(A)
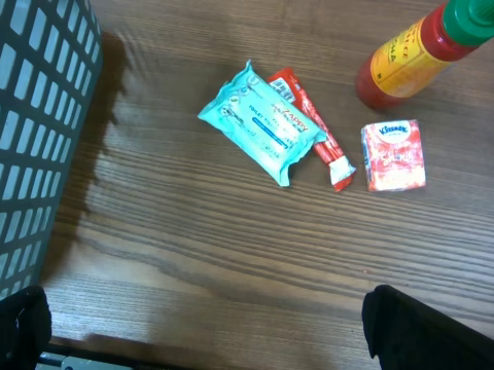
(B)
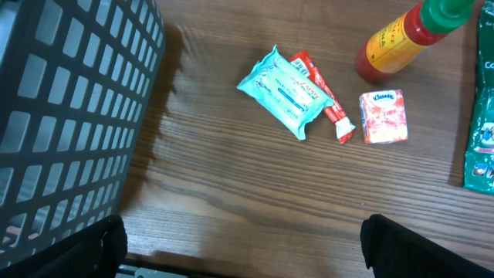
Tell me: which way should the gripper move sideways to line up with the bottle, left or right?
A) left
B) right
B) right

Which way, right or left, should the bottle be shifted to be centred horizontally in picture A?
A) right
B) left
B) left

